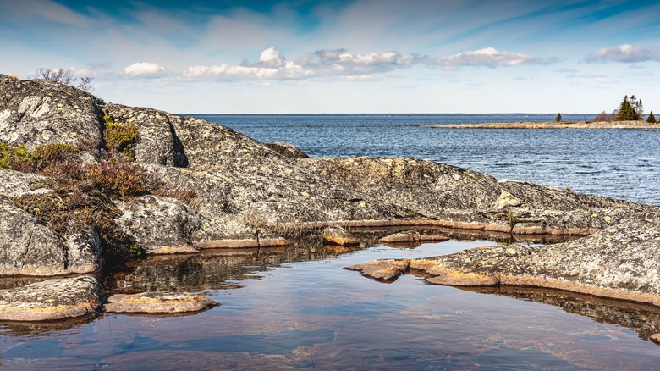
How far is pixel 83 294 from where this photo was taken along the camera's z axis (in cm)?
1195

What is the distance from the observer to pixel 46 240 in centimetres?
1498

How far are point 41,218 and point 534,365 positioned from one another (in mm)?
12836

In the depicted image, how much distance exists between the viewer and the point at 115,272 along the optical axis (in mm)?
15320

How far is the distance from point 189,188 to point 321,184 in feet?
18.9

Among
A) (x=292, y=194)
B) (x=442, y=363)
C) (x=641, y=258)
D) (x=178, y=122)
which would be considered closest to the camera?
(x=442, y=363)

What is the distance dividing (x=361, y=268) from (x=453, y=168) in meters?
13.8

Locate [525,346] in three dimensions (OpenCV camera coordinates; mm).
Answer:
(3376, 2790, 10070)

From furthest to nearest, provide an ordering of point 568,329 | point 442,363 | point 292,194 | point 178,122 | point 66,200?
point 178,122
point 292,194
point 66,200
point 568,329
point 442,363

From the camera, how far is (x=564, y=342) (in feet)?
33.8

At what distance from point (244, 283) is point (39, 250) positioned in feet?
17.5

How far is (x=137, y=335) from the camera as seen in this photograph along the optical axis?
10.3 m

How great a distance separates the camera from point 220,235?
19.3 m

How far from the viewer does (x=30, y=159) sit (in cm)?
2134

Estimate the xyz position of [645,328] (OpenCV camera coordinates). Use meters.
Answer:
(6.05, 2.74, 11.17)

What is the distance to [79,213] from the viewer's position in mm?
16453

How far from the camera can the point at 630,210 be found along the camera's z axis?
23.0 meters

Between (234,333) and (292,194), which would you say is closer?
(234,333)

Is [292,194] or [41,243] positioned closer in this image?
[41,243]

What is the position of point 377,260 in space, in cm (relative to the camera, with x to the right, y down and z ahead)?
(139, 217, 1686)

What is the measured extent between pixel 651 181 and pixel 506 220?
115ft

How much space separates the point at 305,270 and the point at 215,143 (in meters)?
12.9

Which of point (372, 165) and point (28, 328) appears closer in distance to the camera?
point (28, 328)
